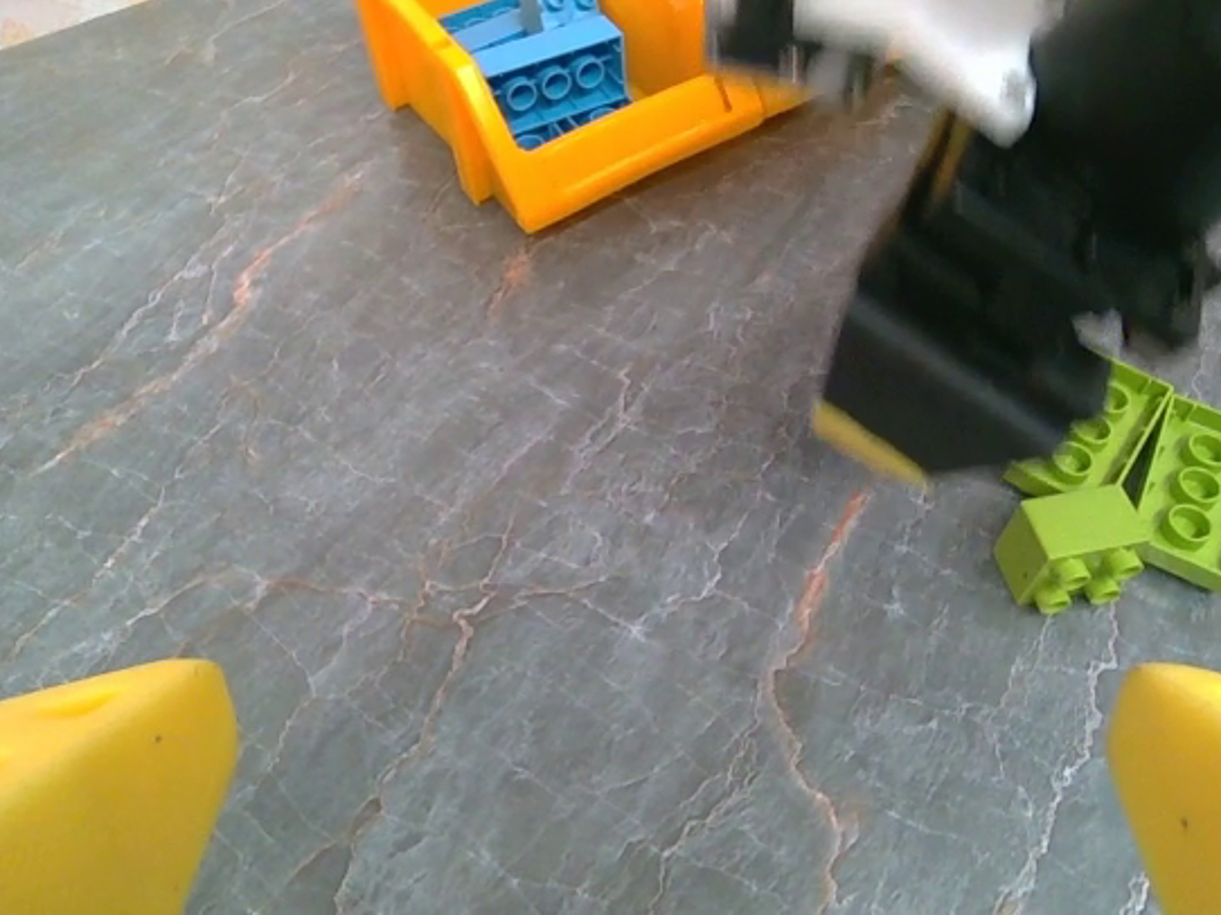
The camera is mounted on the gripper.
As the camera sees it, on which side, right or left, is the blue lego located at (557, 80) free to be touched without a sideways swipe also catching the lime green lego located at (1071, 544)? left
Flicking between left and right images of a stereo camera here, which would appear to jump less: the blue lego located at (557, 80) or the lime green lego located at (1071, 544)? the blue lego
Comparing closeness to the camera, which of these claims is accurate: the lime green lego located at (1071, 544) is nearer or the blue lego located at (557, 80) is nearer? the lime green lego is nearer
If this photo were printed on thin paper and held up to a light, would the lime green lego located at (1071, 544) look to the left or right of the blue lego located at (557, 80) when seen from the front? right
